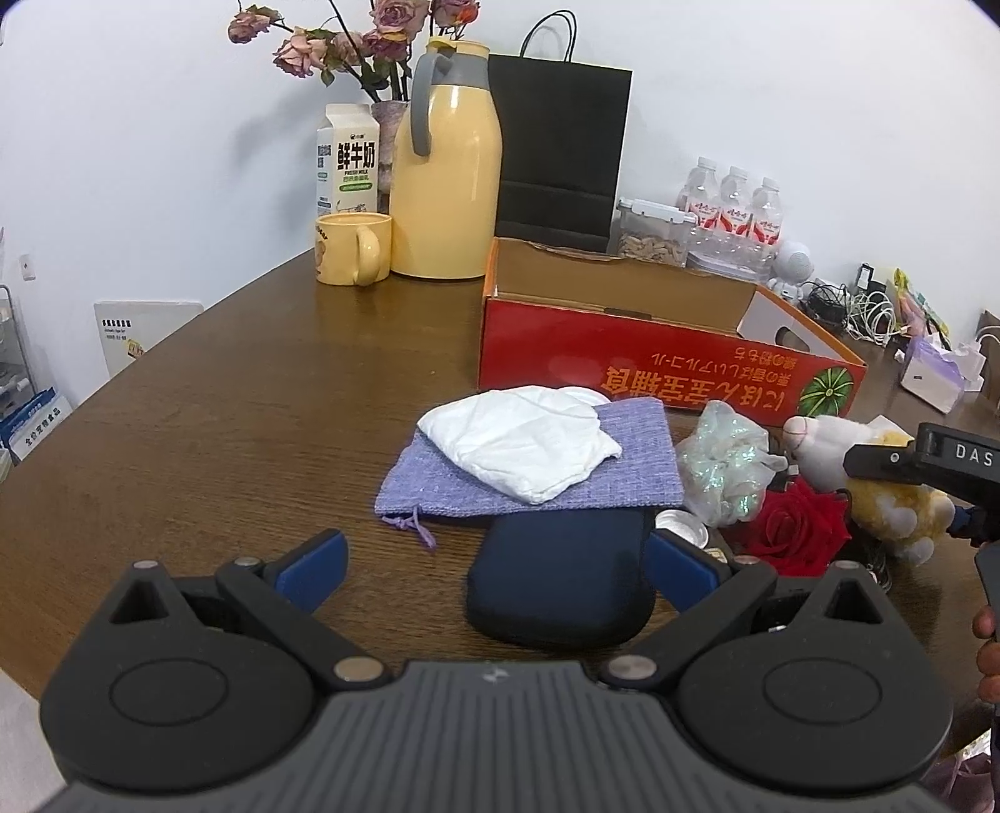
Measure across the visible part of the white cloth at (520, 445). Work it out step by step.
Physical span: about 7.3 cm
Opposite edges: (453, 464), (600, 423)
Apparent span = sqrt((600 - 453)^2 + (464 - 423)^2) = 153 px
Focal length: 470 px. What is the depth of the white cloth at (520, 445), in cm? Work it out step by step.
Depth = focal length * physical span / apparent span = 470 * 7.3 / 153 = 22.4 cm
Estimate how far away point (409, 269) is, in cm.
55.2
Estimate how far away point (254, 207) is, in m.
0.75
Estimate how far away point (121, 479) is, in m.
0.21
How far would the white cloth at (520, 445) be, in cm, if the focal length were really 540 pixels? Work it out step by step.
Depth = focal length * physical span / apparent span = 540 * 7.3 / 153 = 25.8 cm
